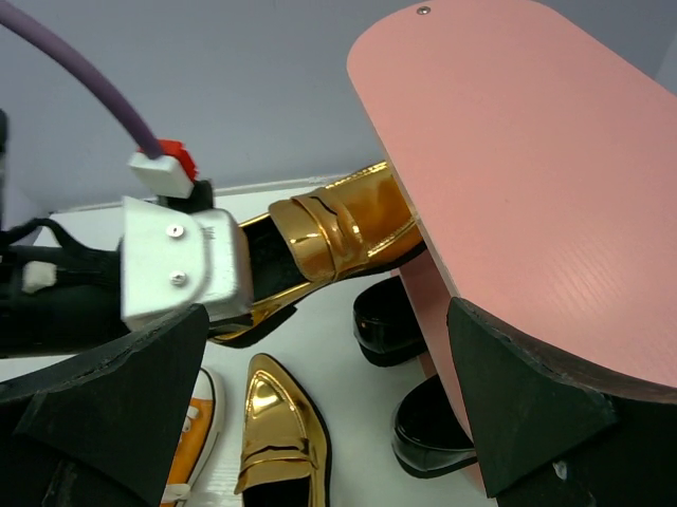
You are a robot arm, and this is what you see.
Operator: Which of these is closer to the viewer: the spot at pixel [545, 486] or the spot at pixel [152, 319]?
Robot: The spot at pixel [545, 486]
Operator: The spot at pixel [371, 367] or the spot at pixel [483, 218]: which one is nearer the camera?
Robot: The spot at pixel [483, 218]
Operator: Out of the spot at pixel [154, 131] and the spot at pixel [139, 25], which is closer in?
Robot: The spot at pixel [139, 25]
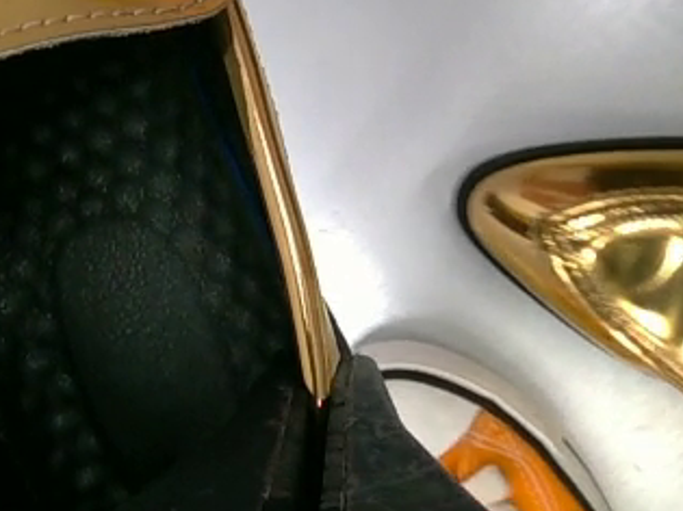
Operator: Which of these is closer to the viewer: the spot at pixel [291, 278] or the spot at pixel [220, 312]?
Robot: The spot at pixel [291, 278]
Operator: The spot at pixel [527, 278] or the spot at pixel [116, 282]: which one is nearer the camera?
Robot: The spot at pixel [116, 282]
